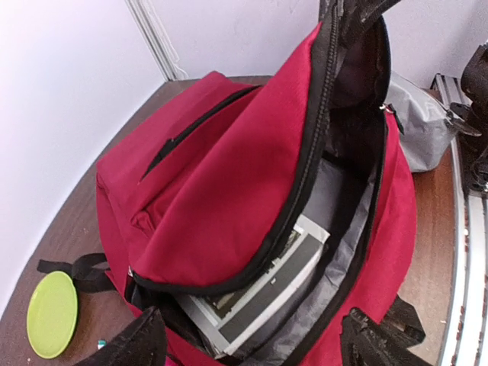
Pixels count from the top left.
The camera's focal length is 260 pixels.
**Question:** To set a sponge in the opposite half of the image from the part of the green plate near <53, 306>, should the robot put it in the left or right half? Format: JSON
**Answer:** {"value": "right"}

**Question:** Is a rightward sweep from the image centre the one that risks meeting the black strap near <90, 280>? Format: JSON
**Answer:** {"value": "no"}

